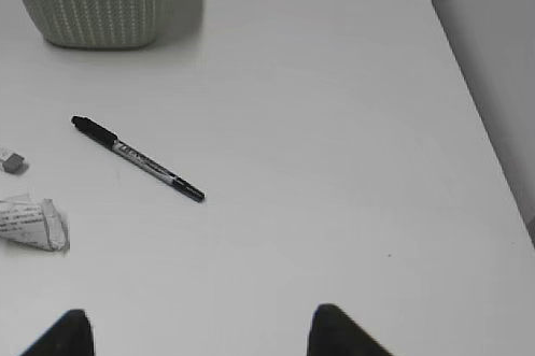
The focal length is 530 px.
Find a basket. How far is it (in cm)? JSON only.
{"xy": [80, 24], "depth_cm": 48.2}
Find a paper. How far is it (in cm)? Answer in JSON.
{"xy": [17, 219], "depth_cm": 37.5}
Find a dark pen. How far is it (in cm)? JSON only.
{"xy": [86, 126], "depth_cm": 45.5}
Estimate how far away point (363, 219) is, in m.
0.422
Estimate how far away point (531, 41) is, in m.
0.451
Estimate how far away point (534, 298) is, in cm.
39.0
